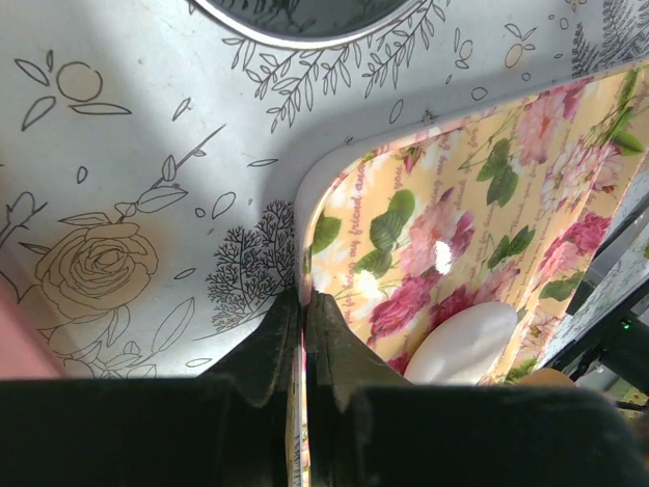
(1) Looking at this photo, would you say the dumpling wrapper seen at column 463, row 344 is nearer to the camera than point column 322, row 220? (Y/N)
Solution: N
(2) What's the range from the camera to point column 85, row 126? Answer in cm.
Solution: 8.7
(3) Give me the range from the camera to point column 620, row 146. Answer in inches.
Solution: 9.5
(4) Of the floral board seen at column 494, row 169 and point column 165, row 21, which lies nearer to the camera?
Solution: point column 165, row 21
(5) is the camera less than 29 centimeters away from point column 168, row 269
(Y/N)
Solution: Y
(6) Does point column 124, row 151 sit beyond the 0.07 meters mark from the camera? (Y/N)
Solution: Y
